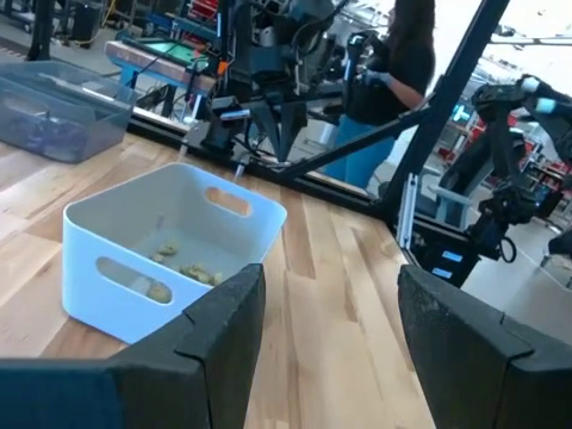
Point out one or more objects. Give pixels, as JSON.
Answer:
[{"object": "person", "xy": [400, 66]}]

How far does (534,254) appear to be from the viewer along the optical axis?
3660mm

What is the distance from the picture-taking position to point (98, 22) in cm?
485.1

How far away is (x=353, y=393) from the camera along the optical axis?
32.7cm

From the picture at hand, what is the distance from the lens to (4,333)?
0.867 feet

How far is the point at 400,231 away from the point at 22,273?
0.582m

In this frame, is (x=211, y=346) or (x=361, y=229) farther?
(x=361, y=229)

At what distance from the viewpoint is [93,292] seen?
0.896 feet

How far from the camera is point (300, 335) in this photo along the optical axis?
14.64 inches

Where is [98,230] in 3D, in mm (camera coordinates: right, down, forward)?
(-160, 14, 335)

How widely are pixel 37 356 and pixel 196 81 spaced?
1.530m

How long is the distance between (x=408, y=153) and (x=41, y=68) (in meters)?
0.633

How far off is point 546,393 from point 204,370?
4.8cm

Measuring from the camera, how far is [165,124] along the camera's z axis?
0.755 m

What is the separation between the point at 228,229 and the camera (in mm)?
419

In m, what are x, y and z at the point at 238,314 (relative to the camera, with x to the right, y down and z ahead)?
(-0.009, 0.019, 0.075)

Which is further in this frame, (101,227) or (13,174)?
(13,174)

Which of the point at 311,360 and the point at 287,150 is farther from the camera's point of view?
the point at 287,150
